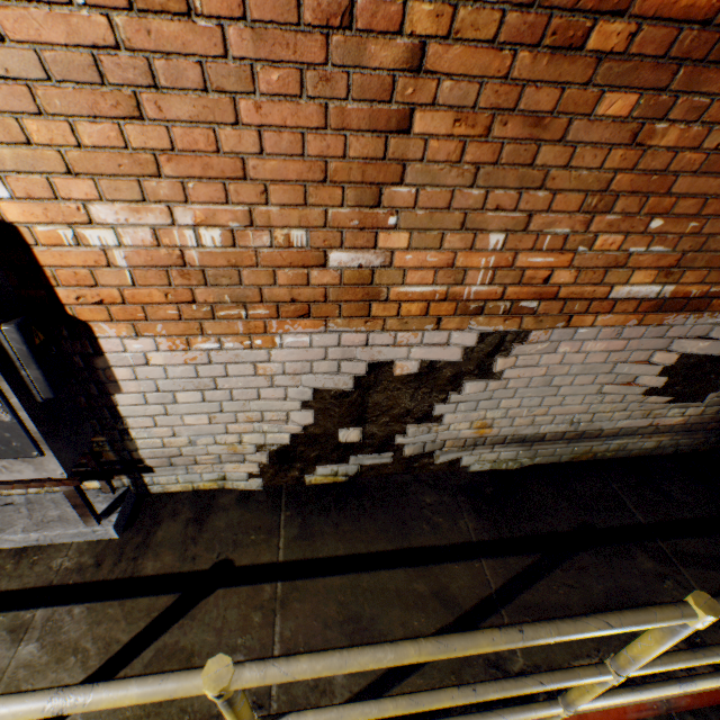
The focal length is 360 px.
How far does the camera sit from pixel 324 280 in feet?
5.71

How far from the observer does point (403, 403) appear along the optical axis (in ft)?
7.60

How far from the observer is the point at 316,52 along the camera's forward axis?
114 cm

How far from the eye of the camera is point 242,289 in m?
1.72

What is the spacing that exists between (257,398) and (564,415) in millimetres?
2147

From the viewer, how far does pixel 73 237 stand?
4.85 feet

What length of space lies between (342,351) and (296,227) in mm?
719

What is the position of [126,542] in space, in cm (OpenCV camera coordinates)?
(-145, 114, 224)

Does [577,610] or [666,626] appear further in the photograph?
[577,610]

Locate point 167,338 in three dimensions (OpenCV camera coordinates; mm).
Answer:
(-981, -112, 1830)

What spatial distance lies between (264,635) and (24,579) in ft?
4.69

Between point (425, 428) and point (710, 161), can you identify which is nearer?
point (710, 161)

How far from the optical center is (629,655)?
1.17 meters

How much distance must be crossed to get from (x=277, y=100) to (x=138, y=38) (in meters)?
0.42

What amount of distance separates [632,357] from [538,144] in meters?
1.62

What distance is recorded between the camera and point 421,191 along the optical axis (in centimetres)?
152

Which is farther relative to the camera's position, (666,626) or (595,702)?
(595,702)

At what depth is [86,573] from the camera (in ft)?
6.85

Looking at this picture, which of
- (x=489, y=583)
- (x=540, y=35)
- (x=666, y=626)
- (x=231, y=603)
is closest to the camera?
(x=666, y=626)

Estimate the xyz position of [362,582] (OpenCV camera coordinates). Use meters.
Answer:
(0.02, 1.31, 2.12)

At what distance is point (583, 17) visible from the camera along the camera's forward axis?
1138 mm

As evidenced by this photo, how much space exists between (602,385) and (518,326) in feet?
3.09

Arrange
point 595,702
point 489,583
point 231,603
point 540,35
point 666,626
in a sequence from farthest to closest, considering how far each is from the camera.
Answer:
point 489,583
point 231,603
point 595,702
point 540,35
point 666,626
